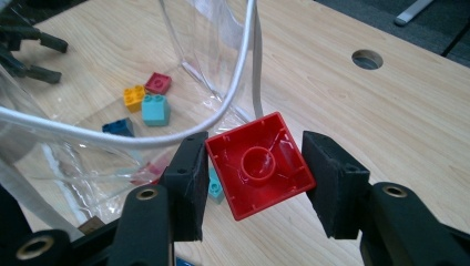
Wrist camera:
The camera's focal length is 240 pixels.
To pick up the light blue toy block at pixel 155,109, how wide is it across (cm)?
4 centimetres
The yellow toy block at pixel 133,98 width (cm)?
3 centimetres
